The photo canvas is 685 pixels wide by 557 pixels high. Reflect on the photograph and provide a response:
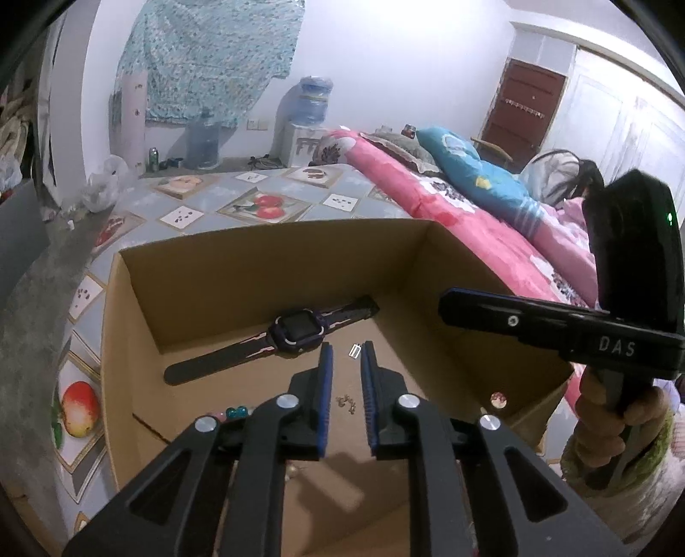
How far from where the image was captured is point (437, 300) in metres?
0.28

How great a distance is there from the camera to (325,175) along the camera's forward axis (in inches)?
22.13

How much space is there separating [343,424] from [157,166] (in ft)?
6.82

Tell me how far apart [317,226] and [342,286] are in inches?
3.37

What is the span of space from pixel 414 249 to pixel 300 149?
1.80 m

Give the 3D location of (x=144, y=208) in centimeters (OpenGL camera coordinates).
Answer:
(-33.6, 13.6, -33.7)

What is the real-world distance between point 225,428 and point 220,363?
0.518 feet

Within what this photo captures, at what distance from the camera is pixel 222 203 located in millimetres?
398

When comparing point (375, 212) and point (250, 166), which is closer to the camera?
point (375, 212)

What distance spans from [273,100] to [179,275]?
202.5cm

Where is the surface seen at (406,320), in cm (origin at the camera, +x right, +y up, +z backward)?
(7.6, -3.8, -30.5)

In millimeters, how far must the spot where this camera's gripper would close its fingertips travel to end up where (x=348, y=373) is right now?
114

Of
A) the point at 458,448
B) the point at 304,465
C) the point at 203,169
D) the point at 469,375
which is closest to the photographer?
the point at 458,448

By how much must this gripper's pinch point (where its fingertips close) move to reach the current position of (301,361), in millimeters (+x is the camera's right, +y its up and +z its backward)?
(-38, -32, -102)

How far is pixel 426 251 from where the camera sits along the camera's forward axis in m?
0.28

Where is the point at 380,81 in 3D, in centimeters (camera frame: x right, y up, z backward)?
(31.9, 172.9, -168.2)

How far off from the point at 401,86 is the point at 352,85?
472mm

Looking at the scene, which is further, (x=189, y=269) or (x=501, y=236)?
(x=501, y=236)

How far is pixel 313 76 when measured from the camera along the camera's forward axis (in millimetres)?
1507

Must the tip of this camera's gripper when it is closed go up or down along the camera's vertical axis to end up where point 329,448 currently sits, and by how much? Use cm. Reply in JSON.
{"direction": "down", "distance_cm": 9.1}

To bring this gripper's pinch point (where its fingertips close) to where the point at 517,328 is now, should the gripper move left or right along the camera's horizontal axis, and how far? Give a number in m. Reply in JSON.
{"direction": "right", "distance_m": 0.075}

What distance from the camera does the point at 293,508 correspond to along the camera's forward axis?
13.7cm

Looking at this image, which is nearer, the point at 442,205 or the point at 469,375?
the point at 469,375

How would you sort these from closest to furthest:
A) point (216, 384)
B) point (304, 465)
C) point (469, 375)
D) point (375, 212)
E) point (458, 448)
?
point (458, 448) → point (304, 465) → point (216, 384) → point (469, 375) → point (375, 212)

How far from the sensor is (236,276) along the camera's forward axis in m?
0.20

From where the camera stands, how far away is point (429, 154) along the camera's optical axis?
2.420ft

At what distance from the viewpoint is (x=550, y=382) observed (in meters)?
0.16
